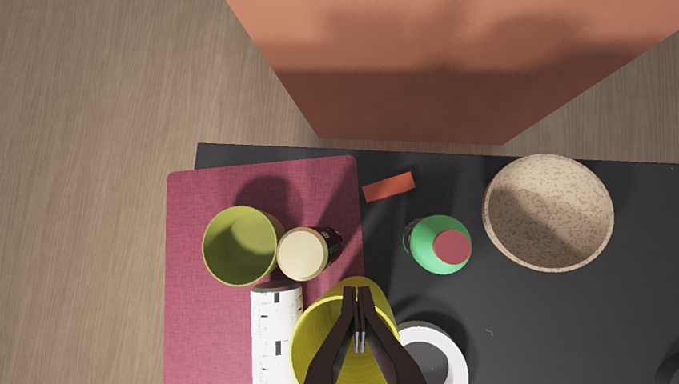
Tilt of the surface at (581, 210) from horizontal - 58°
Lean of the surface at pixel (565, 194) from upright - 40°
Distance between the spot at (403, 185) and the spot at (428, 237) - 0.130 m
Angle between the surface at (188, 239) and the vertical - 90°
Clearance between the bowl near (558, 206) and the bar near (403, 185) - 0.084 m
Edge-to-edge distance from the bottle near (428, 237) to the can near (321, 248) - 0.084 m
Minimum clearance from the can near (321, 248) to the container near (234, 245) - 0.027 m
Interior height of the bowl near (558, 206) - 0.054 m
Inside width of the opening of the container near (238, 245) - 0.100 m
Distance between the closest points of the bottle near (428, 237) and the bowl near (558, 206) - 0.035 m
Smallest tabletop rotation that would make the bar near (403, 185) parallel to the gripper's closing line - 17°
